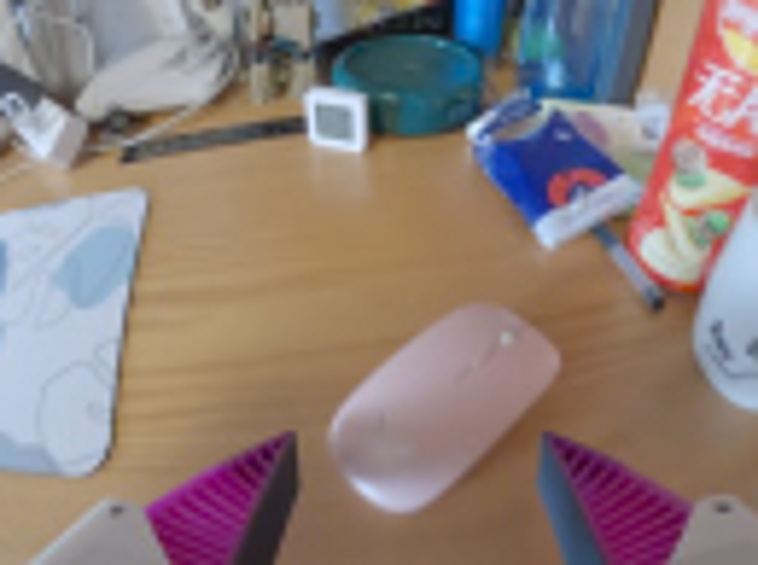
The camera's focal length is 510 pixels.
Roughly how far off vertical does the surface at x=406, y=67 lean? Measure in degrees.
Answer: 80
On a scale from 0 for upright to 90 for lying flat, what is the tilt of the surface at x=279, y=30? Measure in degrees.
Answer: 5
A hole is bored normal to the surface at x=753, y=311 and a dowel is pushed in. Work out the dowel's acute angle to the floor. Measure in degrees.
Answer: 1
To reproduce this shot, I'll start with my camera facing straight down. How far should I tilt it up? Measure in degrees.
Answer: 40
